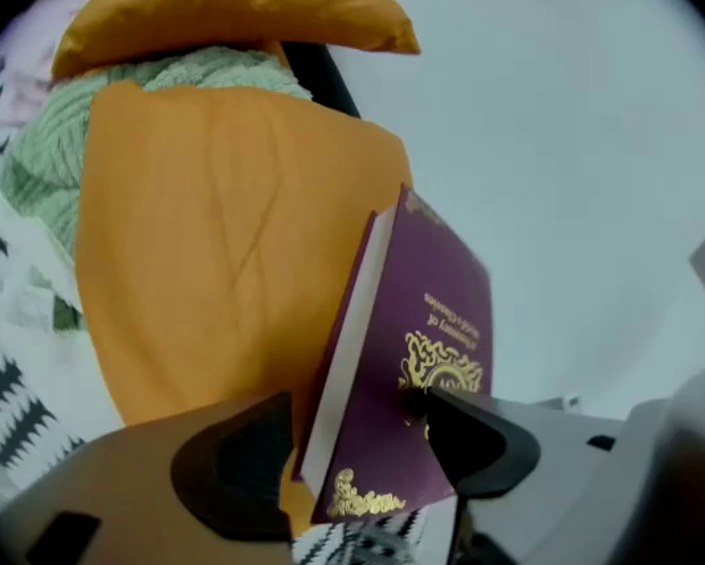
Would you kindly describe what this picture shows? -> A gripper's jaws are positioned around a purple book with gold decoration, beside an orange cushion and a pale wall.
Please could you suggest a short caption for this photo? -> Gripper reaching around a purple book
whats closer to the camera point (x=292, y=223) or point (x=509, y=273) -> point (x=292, y=223)
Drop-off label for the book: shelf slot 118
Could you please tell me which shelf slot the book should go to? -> The book should go to shelf slot 118.
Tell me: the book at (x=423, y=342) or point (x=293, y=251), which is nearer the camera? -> the book at (x=423, y=342)
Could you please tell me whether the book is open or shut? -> It is shut.
